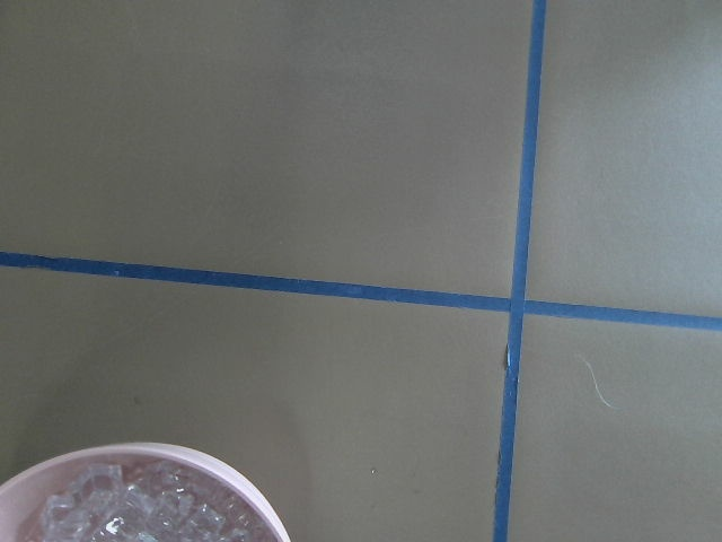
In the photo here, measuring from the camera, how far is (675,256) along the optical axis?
0.39 m

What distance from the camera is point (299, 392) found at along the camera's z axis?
372 millimetres

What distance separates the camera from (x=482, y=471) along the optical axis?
1.237 ft

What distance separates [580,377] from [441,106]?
226mm

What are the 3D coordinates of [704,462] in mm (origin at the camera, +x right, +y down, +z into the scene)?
(256, 144, 388)

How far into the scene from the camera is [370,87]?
0.39m

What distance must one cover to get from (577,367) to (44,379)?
0.38 metres

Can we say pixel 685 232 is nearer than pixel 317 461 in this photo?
No

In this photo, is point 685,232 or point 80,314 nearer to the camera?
point 80,314

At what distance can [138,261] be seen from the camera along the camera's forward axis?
370 millimetres

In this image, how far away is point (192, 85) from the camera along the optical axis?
14.90 inches

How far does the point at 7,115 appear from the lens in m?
0.37

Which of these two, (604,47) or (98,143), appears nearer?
(98,143)

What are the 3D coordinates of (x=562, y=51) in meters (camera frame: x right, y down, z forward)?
(0.152, -0.166, 0.398)

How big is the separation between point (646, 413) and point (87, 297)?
1.360ft

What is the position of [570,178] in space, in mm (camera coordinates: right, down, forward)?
(156, -68, 392)

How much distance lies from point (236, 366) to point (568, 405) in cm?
24.3

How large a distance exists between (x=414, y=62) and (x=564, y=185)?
14.5cm

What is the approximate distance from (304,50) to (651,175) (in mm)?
278

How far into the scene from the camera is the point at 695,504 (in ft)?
1.27

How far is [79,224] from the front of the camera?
0.37 metres
